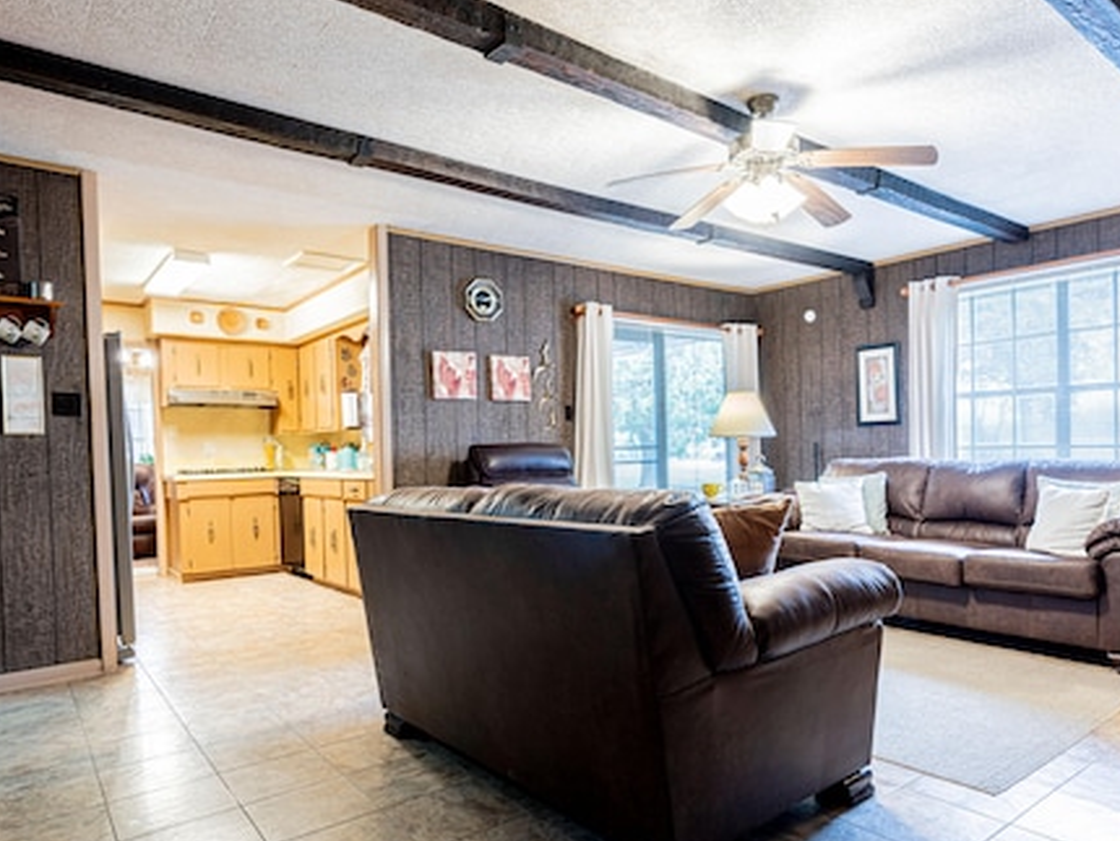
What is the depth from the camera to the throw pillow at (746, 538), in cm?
221.7
